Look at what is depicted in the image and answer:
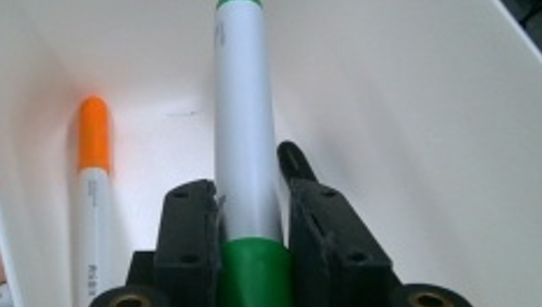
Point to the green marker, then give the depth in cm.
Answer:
(245, 245), 9.6 cm

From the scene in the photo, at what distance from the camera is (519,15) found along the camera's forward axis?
1.664 metres

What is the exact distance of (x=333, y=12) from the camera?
26.5 cm

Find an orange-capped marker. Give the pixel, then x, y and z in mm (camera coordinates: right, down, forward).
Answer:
(91, 205), at (-92, 27, 249)

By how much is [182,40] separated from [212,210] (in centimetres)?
19.9

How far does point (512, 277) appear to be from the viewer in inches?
8.40

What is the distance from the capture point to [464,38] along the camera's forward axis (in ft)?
0.694

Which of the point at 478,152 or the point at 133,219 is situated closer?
the point at 478,152

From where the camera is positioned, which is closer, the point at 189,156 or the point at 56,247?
the point at 56,247

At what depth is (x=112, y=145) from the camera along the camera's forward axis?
28.4 cm

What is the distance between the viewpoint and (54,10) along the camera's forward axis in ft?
0.718

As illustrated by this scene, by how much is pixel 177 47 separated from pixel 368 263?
22.5 centimetres

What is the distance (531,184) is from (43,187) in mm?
222

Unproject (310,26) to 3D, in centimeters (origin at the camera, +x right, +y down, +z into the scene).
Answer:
(2.0, -6.7, 27.8)

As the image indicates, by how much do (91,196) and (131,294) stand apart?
0.195m

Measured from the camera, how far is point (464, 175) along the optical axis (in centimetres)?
22.6

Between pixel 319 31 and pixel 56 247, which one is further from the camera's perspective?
pixel 319 31

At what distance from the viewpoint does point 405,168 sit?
0.254 m

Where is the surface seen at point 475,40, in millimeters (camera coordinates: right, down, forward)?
(77, -43, 208)
